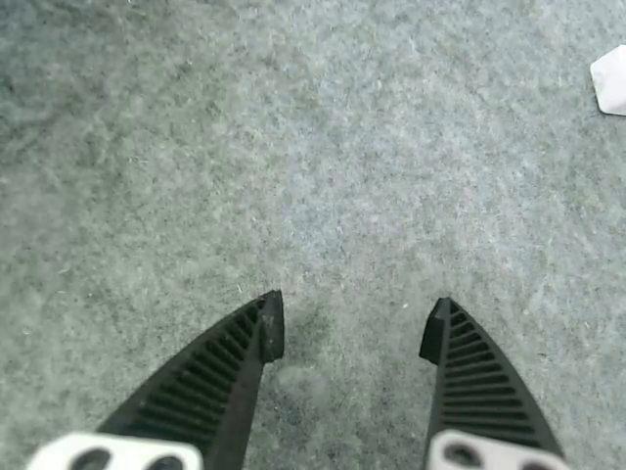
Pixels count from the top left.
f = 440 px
depth of the surface at (516, 217) relative to the surface at (21, 390), how much more
Tell me briefly.
0.061m, approximately.

Estimate the camera's range to the surface at (576, 446). Tell me briefly.
0.169m, roughly.

i need the depth for the surface at (222, 164)
Tell me briefly.
Its depth is about 0.159m.

Tell me the distance between the surface at (397, 69) and the surface at (21, 390). Tell me briefly.
Around 0.177m, point to point.

From the camera, how far is the surface at (203, 39)? Tell me briefly.
The camera is 0.168m from the surface at (203, 39).

Report the depth value at the surface at (397, 69). Tell me briefly.
Estimated at 0.189m.

The surface at (344, 137) is how far from the camera? Tell me briefly.
That's 0.174m.

How far is the surface at (576, 446) located from the surface at (516, 217)? Tell me briefly.
About 0.092m.

